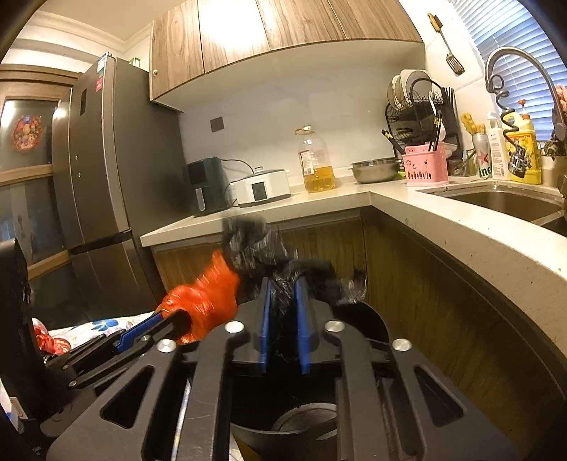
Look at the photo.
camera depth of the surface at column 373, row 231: 28.1 inches.
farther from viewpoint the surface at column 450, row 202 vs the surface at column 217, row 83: The surface at column 217, row 83.
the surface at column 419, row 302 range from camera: 16.2 inches.
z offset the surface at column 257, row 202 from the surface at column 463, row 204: 28.1 inches.
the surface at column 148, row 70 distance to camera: 34.3 inches.
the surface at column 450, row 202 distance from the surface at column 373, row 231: 15.9 inches.
